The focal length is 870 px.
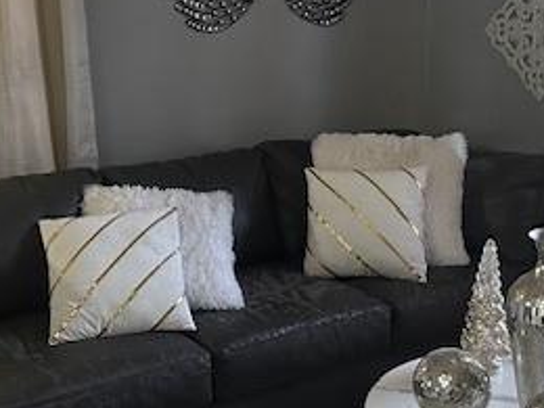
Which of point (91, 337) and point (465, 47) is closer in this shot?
point (91, 337)

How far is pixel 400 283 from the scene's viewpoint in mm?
2872

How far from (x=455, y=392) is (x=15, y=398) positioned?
104cm

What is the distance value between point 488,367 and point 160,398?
0.84 m

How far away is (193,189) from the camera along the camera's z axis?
2.95 m

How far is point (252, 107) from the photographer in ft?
11.5

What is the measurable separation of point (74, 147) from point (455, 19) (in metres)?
1.77

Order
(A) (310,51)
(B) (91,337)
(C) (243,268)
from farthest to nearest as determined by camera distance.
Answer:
1. (A) (310,51)
2. (C) (243,268)
3. (B) (91,337)

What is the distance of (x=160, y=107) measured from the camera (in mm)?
3271

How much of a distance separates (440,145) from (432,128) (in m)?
0.83

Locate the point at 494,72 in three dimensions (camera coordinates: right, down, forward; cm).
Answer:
(91, -54, 365)

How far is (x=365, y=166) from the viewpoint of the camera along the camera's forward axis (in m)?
3.14

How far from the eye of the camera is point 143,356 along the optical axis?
91.1 inches

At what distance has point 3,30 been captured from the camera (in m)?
2.75

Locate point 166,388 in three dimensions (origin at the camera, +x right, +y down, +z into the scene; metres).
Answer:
(-0.28, 0.49, 2.30)

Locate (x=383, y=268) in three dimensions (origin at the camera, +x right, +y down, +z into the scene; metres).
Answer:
(0.37, 0.21, 2.91)

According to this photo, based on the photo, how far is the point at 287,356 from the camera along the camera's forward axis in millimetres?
2519

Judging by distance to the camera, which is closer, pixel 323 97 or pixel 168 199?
pixel 168 199

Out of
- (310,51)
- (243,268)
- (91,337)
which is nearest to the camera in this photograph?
(91,337)

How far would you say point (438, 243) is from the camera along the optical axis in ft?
9.99

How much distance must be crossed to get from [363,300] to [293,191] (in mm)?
569

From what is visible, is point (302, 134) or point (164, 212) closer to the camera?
point (164, 212)

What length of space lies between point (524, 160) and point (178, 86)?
1.29m
